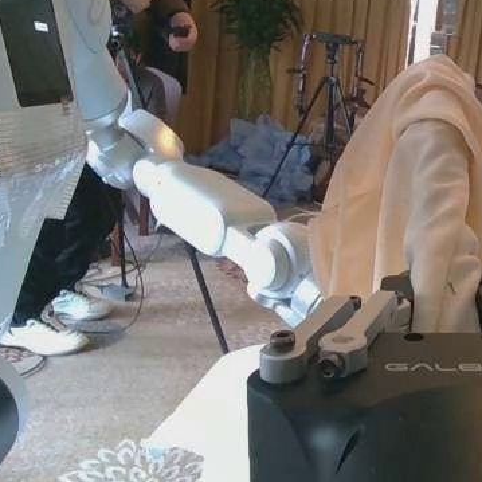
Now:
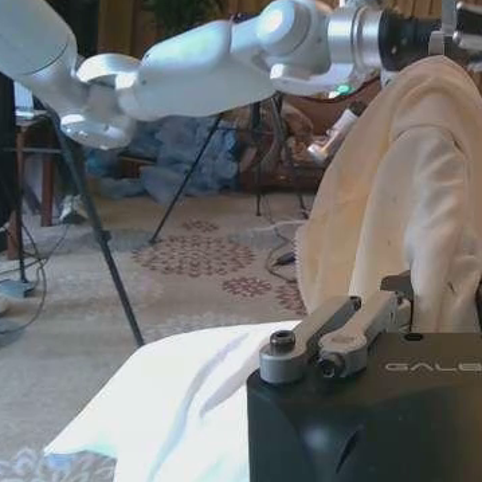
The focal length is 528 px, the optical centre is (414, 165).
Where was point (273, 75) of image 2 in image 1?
moved
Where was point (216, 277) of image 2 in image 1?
hidden
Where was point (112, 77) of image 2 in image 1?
moved
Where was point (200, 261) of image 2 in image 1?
hidden
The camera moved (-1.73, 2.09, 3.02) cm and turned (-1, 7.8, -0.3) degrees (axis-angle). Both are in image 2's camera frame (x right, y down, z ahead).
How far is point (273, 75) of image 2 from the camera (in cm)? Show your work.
Same point in image 1: it moved, so can't triangulate
Depth ≈ 56.7 cm
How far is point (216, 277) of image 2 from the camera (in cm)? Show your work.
Same point in image 1: hidden, so can't triangulate
Depth ≈ 240.4 cm
